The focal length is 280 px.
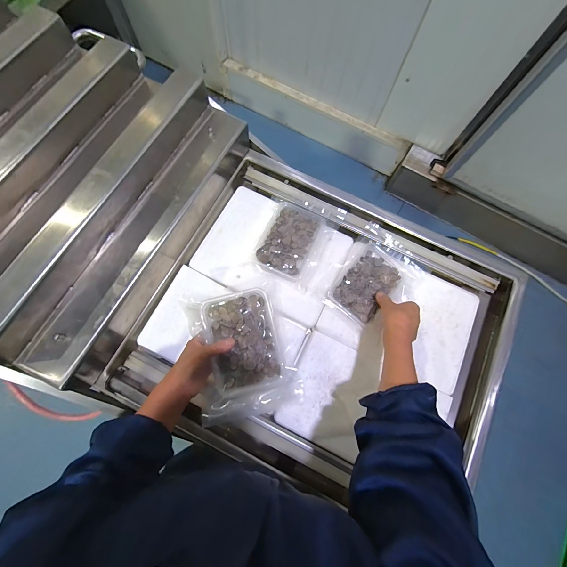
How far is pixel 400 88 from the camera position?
122.8 cm

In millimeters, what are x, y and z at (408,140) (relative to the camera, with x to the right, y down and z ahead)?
(614, -707, 1392)

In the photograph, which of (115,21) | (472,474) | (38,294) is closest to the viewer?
(38,294)

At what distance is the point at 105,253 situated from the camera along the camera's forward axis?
0.500 metres

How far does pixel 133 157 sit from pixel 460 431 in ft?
2.662

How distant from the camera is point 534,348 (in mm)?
1563

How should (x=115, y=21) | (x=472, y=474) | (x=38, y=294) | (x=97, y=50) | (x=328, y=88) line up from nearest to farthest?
(x=38, y=294), (x=472, y=474), (x=97, y=50), (x=328, y=88), (x=115, y=21)

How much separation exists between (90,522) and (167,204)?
1.547 ft

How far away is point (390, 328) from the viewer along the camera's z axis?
46.3 centimetres

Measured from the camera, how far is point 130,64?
599 mm

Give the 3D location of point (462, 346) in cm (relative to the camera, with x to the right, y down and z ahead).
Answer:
(36.4, 12.8, 57.3)

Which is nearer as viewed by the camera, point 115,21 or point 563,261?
point 563,261

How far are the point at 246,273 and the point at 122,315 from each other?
0.240m

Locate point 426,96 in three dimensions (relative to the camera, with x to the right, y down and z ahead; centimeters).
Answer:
(61.0, -79.6, 120.4)

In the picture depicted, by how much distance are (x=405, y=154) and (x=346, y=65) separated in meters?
0.495

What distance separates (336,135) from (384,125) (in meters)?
0.267

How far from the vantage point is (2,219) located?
1.628 feet

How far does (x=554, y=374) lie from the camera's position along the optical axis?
1502mm

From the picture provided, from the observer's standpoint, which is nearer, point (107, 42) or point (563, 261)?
point (107, 42)

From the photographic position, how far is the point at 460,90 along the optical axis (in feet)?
3.671

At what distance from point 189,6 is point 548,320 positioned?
241.3cm

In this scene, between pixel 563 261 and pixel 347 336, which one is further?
pixel 563 261

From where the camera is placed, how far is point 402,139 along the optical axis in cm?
140.3
